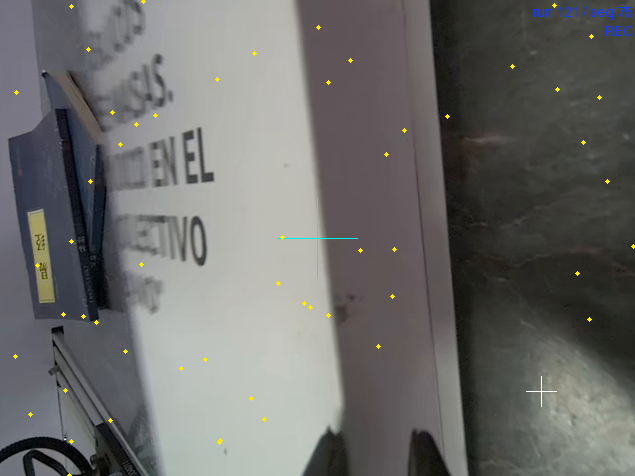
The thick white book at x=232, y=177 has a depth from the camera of 0.118m.
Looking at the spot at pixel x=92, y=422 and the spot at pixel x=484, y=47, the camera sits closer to the spot at pixel x=484, y=47.
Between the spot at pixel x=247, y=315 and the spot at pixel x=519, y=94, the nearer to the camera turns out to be the spot at pixel x=519, y=94.
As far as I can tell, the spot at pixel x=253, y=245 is 0.118m from the camera.
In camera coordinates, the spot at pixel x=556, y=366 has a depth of 0.110m.
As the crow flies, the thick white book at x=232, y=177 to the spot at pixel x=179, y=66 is 0.039m.
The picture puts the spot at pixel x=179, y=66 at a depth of 0.131m.
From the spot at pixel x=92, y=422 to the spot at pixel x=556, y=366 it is 0.575m.
